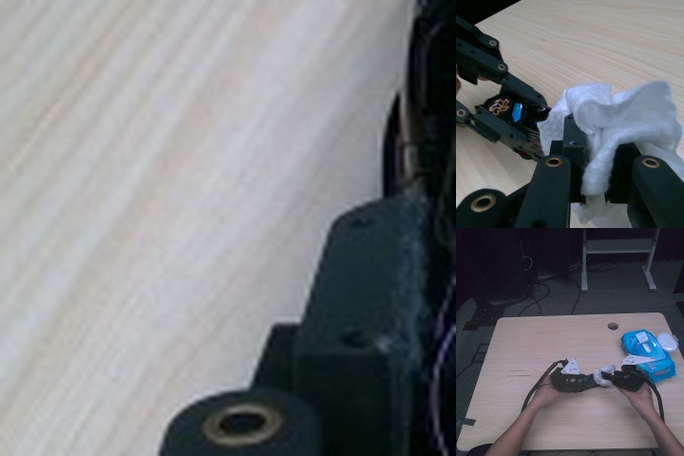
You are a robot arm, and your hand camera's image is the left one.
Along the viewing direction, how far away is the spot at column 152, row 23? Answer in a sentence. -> The spot at column 152, row 23 is at a depth of 20.3 centimetres.
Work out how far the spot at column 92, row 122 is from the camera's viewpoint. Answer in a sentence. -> The spot at column 92, row 122 has a depth from the camera of 19.3 centimetres.
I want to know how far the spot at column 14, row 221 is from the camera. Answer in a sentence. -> The depth of the spot at column 14, row 221 is 18.5 centimetres.
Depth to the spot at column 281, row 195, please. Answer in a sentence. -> From where the picture was taken, the spot at column 281, row 195 is about 17.2 centimetres away.
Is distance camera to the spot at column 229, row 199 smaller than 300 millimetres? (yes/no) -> yes
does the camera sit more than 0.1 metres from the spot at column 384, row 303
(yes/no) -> no
